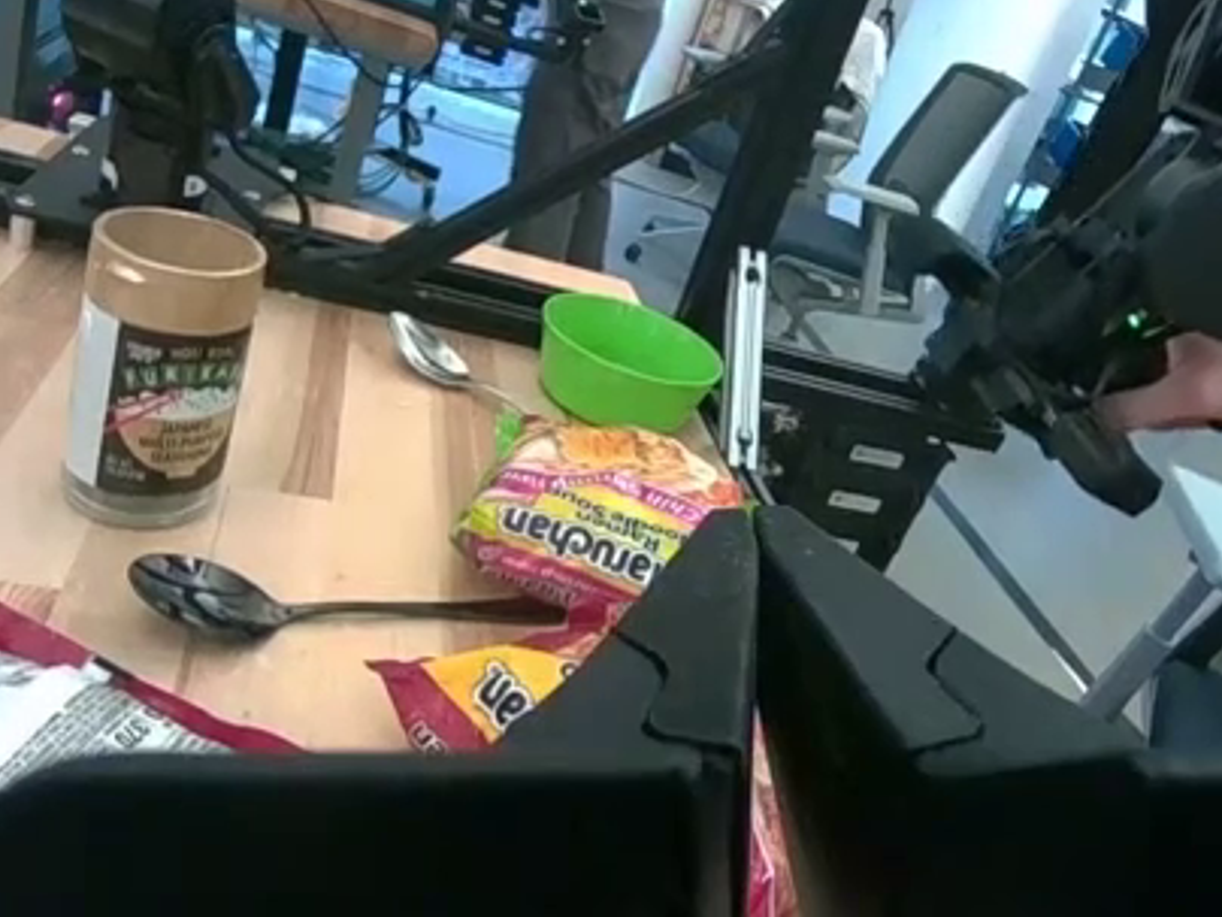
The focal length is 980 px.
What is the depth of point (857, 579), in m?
0.09
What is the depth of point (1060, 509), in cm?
318.6
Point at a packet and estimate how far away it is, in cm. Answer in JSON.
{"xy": [588, 509], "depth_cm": 42.2}
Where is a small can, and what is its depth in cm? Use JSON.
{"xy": [131, 391], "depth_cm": 35.2}
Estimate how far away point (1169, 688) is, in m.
1.18
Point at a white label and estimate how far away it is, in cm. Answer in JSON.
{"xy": [98, 337], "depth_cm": 34.6}
